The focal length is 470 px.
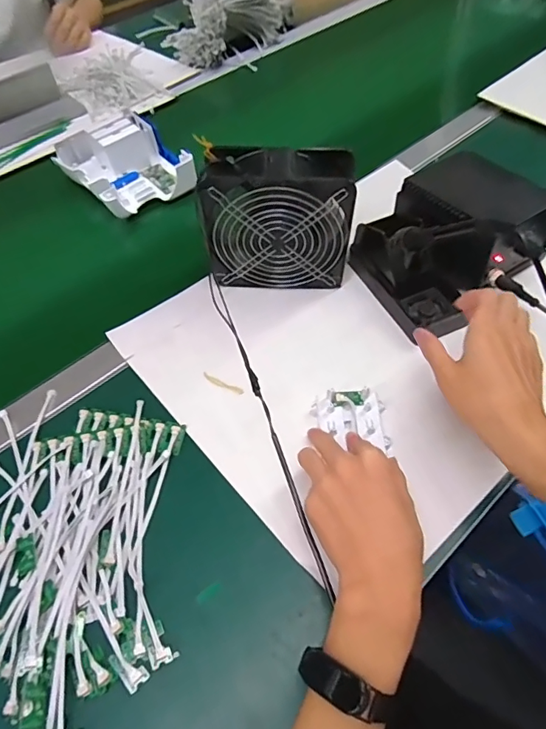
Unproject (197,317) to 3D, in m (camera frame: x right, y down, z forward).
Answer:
(-0.084, -0.052, 0.527)

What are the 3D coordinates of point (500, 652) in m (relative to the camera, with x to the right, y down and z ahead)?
(0.349, 0.440, 0.721)

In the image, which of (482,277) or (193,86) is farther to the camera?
(193,86)

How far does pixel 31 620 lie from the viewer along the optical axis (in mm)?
359

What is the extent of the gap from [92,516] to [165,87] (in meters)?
0.737

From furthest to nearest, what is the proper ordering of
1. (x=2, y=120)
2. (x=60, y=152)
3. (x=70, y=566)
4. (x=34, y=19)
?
(x=34, y=19) → (x=2, y=120) → (x=60, y=152) → (x=70, y=566)

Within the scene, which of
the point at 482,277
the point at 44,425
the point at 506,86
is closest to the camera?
the point at 44,425

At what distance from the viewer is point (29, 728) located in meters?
0.323

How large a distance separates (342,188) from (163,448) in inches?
11.55

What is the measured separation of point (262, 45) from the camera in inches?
35.44

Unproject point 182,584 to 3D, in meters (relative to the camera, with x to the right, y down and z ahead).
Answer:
(-0.072, 0.176, 0.377)

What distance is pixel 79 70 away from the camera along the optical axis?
2.750 ft

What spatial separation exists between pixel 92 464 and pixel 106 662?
0.522 ft

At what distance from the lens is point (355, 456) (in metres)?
0.348

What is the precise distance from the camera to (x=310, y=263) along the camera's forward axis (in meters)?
0.515

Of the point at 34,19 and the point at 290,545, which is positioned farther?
the point at 34,19

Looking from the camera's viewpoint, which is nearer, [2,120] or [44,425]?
[44,425]

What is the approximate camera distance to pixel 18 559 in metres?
0.388

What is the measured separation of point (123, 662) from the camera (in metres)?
0.346

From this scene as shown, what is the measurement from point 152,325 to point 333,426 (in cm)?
23.2

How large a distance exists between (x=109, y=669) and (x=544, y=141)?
84.4cm

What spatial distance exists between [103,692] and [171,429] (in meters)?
0.208

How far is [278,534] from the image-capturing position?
39.5cm
